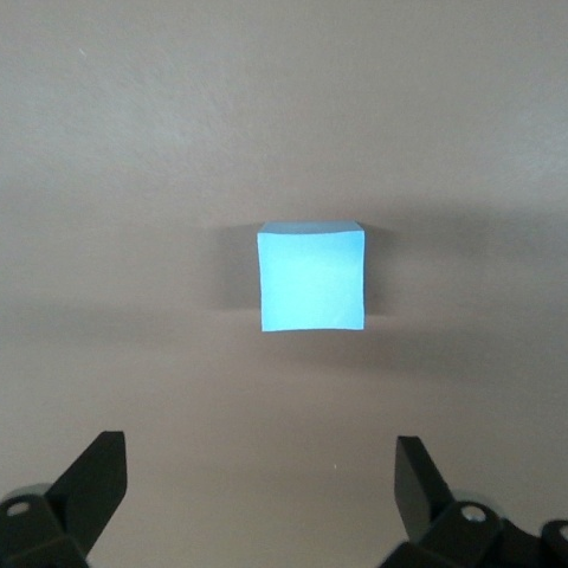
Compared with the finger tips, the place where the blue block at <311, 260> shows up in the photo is higher.
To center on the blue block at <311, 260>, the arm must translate right.
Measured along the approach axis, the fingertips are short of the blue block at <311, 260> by 106 millimeters.
